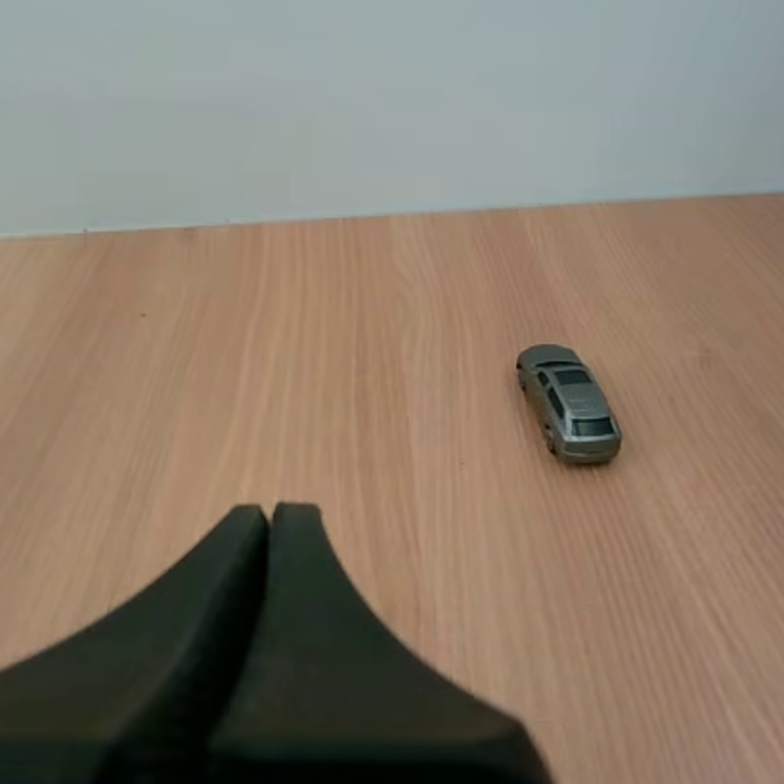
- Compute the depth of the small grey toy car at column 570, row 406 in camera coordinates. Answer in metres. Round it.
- About 0.30 m.
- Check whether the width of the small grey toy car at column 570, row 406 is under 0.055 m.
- yes
